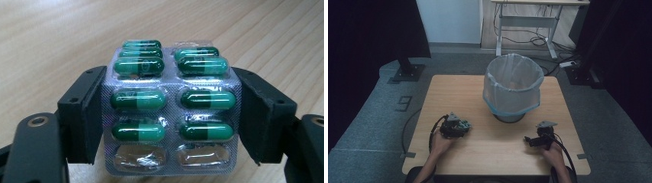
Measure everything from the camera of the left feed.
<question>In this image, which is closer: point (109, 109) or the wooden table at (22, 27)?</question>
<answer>point (109, 109)</answer>
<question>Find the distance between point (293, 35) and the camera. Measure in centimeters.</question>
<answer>approximately 16.2 cm</answer>
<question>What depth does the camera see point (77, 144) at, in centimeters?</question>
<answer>approximately 7.1 cm</answer>
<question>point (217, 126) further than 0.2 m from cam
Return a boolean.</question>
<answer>false</answer>
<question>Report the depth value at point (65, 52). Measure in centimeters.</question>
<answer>approximately 13.4 cm</answer>
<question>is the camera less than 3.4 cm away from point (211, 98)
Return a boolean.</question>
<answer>false</answer>
